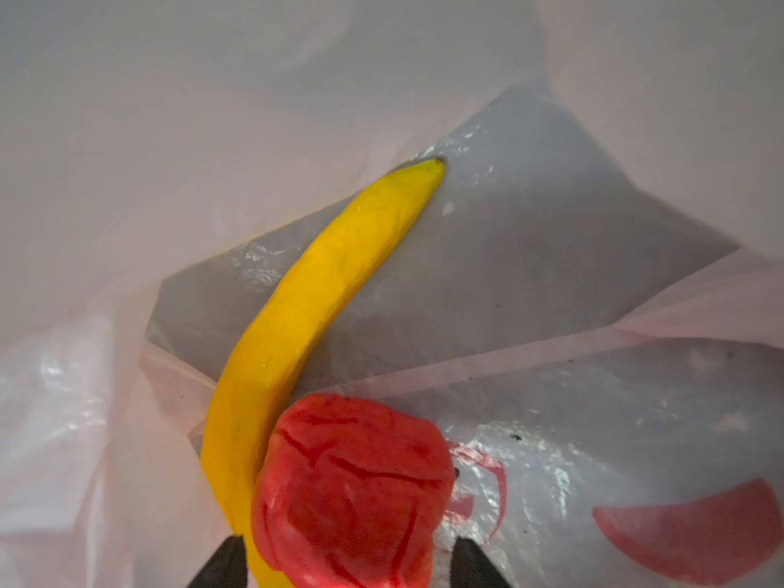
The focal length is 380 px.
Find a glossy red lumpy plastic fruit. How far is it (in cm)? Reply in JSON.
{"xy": [357, 477], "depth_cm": 11.4}
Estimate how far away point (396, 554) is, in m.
0.112
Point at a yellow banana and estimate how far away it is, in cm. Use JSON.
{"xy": [360, 238], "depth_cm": 15.9}
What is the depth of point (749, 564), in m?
0.141
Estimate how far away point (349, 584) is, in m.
0.111
